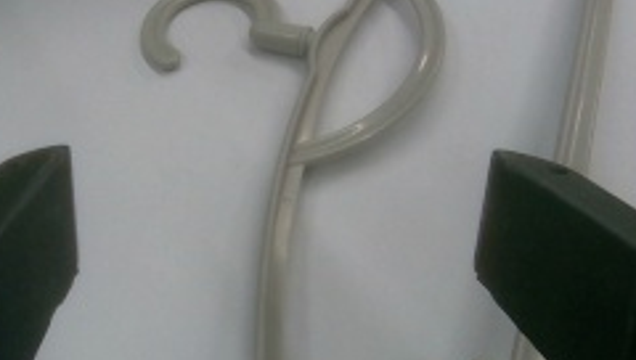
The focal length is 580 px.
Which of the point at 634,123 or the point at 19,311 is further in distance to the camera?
the point at 634,123

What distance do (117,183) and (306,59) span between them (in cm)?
9.5

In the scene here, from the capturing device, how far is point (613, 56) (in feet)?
0.839

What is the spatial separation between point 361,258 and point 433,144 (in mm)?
56

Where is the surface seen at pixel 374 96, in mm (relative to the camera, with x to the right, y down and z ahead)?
(23, -35, 242)

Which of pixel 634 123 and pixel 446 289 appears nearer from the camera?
pixel 446 289

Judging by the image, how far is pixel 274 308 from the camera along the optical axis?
18.6 centimetres

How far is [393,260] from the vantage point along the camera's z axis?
0.204 m

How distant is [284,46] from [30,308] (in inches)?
7.54

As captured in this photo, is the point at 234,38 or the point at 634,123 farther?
the point at 234,38

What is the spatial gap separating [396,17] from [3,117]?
18.1 centimetres

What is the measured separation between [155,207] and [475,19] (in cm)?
16.4

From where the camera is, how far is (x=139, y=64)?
250mm

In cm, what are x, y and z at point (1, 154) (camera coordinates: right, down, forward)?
(-13.1, -1.0, 22.2)

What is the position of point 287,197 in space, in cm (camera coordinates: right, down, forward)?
(-1.1, 0.6, 20.7)

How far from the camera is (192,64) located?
0.821 feet

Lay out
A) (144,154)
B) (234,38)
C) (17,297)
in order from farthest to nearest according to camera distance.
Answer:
1. (234,38)
2. (144,154)
3. (17,297)

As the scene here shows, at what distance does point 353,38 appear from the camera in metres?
0.260

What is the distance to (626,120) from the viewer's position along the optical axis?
0.238 metres

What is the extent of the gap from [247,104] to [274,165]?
3.3 centimetres

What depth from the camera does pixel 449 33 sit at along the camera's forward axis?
0.263 metres

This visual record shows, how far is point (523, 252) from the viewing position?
9.4 cm

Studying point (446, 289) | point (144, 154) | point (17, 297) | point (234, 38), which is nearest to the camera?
point (17, 297)
